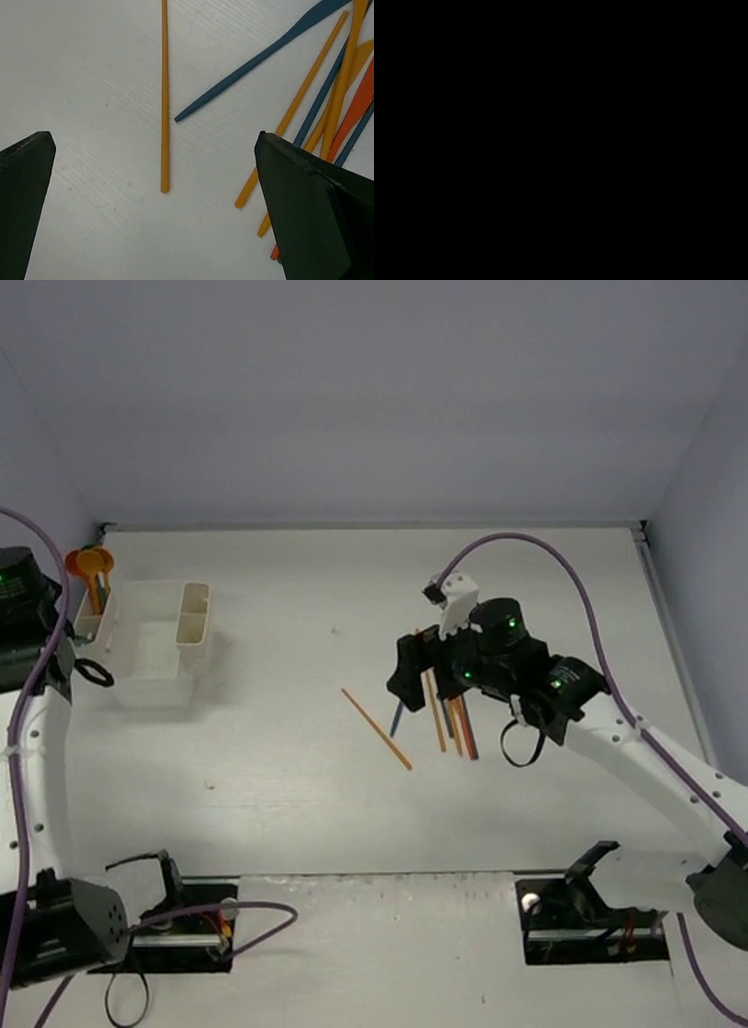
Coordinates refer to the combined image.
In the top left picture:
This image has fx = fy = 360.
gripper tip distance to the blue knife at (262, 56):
19 cm
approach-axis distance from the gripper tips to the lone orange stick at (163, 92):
13 cm
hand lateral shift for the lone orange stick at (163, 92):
right: 1 cm
